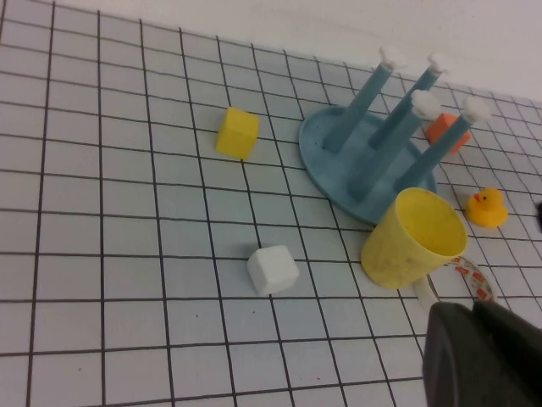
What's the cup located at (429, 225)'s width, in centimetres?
Around 7.8 cm.
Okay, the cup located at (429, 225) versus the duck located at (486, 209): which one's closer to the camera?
The cup.
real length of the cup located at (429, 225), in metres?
Around 0.112 m.
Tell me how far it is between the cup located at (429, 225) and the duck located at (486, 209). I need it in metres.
Around 0.163 m.
